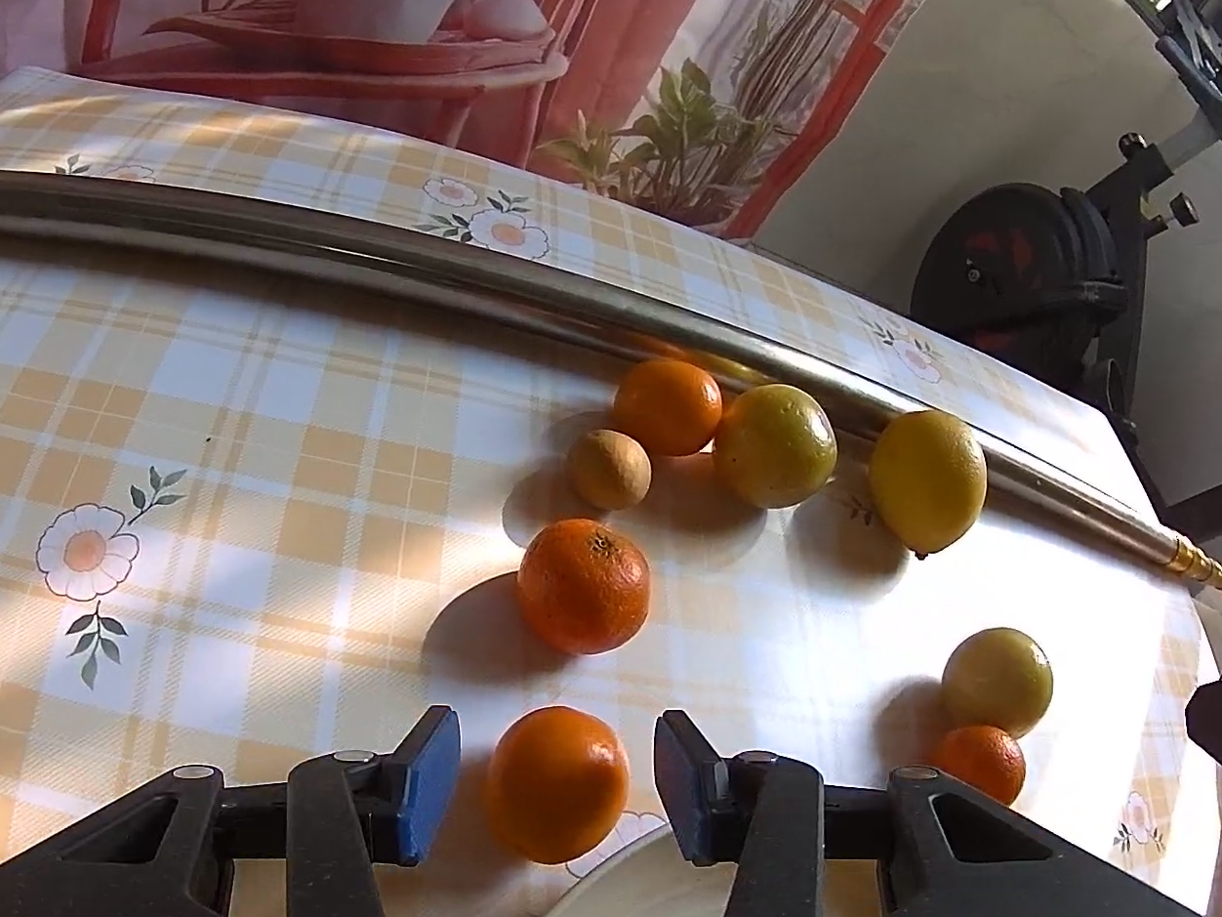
Judging by the image, how wide do you think the small brown round fruit located at x=607, y=466 is?
A) 2.2in
B) 1.1in
Answer: B
Give me the direct distance from the lemon located at x=927, y=461 to the small brown round fruit located at x=607, y=466.
A) 5.7in
B) 2.8in
Answer: A
What's the spatial distance between the long metal pole located at x=553, y=303 and the tangerine located at x=580, y=571?
A) 2.4in
B) 4.7in
C) 3.3in
Answer: B
